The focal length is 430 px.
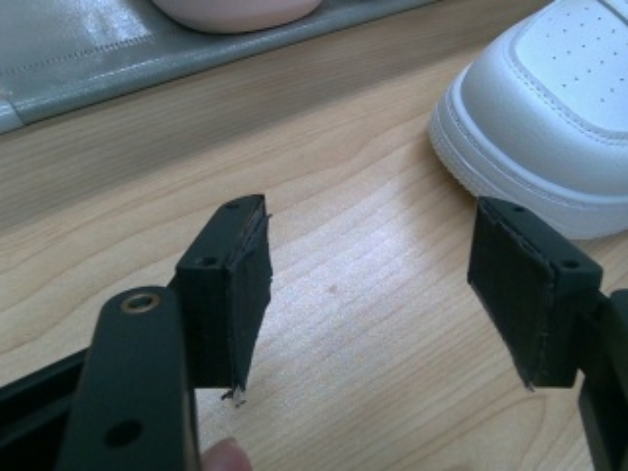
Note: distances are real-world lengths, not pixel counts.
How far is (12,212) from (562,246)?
0.579 feet

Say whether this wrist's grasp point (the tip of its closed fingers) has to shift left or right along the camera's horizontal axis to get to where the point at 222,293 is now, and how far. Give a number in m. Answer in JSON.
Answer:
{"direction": "left", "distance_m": 0.029}

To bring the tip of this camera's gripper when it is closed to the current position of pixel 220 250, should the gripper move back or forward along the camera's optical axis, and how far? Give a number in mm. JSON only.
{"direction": "back", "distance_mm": 23}

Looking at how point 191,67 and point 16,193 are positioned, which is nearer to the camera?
point 16,193

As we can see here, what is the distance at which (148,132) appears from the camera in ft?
0.606

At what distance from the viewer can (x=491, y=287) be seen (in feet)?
0.322

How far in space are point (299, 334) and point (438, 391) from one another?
0.172ft

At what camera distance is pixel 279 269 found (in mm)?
162

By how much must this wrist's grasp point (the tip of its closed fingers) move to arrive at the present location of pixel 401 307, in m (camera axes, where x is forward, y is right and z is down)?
(0.052, 0.021, 0.032)

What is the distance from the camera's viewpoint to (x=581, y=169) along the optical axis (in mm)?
147

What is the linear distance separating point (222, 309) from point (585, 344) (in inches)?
2.63

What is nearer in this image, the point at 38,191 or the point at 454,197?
the point at 38,191

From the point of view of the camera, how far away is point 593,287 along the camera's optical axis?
0.240 feet

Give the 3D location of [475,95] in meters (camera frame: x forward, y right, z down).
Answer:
(0.161, 0.063, -0.054)

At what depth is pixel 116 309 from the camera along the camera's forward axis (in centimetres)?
7.5

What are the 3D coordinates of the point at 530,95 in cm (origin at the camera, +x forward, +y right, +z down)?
(14.7, 7.8, -5.0)

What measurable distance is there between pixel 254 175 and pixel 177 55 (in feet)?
0.238

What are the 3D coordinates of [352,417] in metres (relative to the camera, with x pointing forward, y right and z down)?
(0.139, 0.013, 0.060)

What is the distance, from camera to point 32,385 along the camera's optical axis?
0.069 m

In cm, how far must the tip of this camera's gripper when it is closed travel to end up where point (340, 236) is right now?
6.4

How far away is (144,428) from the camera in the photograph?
5.2 centimetres

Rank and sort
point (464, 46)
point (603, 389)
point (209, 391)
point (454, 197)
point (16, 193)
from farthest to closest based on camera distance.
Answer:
point (464, 46)
point (454, 197)
point (16, 193)
point (209, 391)
point (603, 389)

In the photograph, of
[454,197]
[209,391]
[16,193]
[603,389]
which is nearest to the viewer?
[603,389]

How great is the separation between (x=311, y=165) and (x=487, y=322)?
97 millimetres

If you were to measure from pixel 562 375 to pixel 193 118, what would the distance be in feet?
0.558

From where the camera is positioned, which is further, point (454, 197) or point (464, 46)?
point (464, 46)

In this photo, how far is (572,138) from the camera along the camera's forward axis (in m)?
0.143
